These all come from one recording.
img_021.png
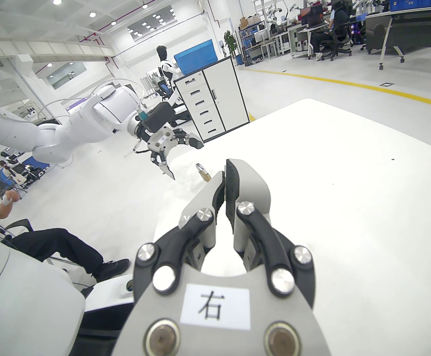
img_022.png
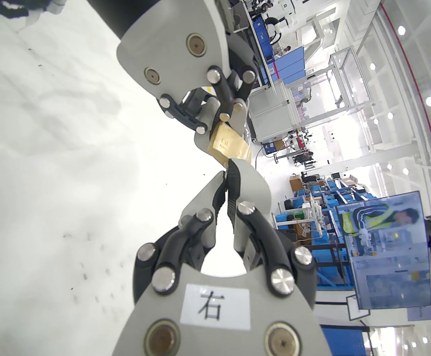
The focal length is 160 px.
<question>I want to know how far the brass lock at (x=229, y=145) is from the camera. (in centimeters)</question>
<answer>16.2 cm</answer>
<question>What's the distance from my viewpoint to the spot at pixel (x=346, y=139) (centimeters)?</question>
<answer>531.9 cm</answer>
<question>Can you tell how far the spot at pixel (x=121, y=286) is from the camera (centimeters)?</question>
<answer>19.6 cm</answer>
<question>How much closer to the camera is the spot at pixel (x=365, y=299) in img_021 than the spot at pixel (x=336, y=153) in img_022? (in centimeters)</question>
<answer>535.1 cm</answer>
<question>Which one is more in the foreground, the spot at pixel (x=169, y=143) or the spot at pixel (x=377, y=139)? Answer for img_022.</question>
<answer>the spot at pixel (x=169, y=143)</answer>
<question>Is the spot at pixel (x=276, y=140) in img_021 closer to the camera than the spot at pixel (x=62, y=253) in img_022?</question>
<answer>no</answer>
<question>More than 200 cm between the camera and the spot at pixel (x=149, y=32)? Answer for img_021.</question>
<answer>yes</answer>
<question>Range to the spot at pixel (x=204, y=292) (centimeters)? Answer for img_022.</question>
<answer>6.1 cm</answer>
